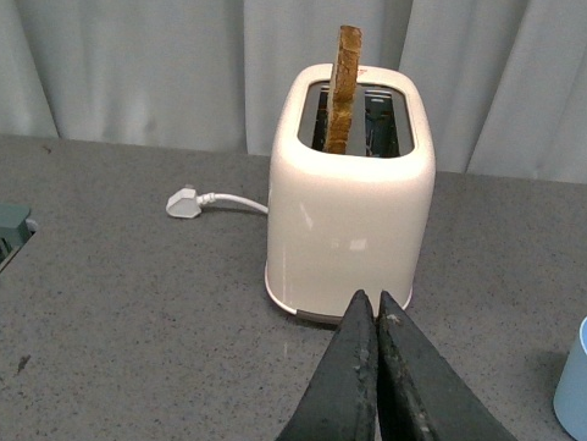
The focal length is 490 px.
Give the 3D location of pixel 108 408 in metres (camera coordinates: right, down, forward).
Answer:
(-0.137, 0.139, 0.366)

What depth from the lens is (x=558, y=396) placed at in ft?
1.182

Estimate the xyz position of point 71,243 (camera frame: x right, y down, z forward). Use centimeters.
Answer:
(-23.1, 2.4, 52.0)

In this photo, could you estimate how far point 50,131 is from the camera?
0.701 metres

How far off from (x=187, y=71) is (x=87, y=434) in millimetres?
438

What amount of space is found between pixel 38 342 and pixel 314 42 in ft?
1.389

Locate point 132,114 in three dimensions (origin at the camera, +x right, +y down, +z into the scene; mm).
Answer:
(-219, -145, 676)

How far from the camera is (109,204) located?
1.898 feet

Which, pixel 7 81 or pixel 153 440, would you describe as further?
pixel 7 81

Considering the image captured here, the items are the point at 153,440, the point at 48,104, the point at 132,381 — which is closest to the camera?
the point at 153,440

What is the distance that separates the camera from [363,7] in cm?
54.6

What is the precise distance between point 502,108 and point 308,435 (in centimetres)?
60.2

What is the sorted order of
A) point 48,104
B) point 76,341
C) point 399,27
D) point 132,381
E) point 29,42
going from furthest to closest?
point 48,104 > point 29,42 > point 399,27 > point 76,341 > point 132,381

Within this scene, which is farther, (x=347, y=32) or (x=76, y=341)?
(x=76, y=341)

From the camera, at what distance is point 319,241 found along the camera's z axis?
1.230 ft

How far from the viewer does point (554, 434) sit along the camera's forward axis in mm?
355

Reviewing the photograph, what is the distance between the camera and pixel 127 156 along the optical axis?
26.33 inches

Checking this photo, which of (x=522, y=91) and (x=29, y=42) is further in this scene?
(x=29, y=42)

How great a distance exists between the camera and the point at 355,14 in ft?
1.806

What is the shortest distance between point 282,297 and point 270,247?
0.149ft

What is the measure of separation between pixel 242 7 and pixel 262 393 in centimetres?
43.1

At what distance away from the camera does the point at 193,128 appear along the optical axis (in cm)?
67.7

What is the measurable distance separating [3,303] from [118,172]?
234mm
